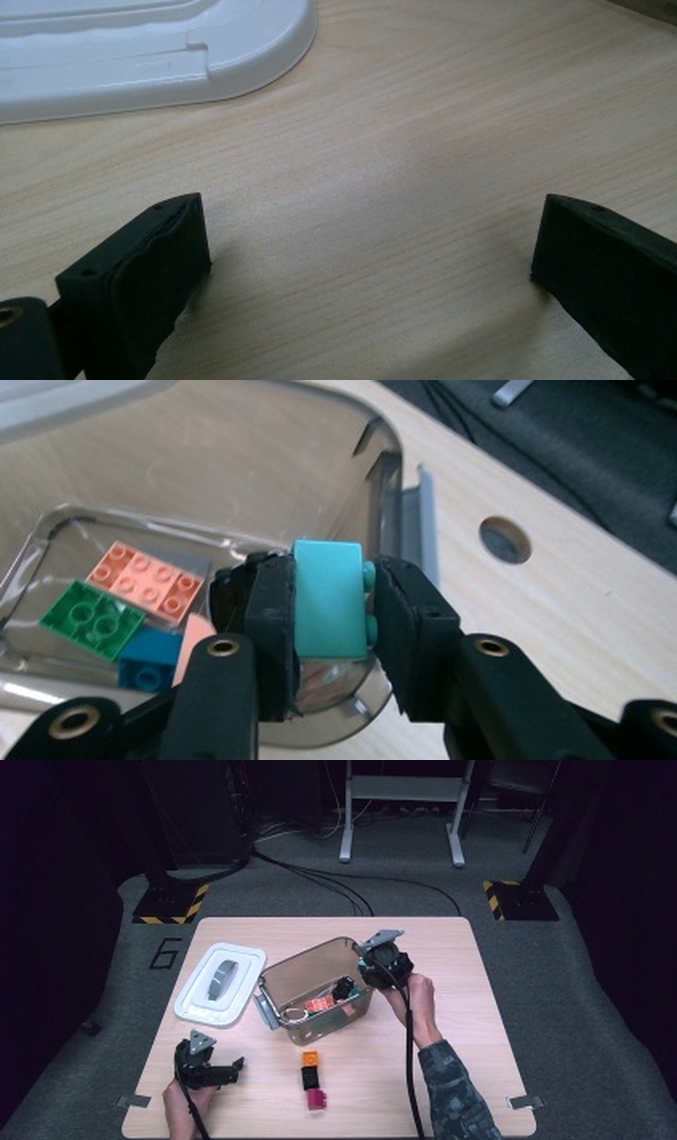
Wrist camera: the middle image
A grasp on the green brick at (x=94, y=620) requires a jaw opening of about 3.1 cm.
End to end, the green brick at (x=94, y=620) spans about 4.8 cm.
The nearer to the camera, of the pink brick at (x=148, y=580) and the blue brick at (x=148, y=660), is the blue brick.
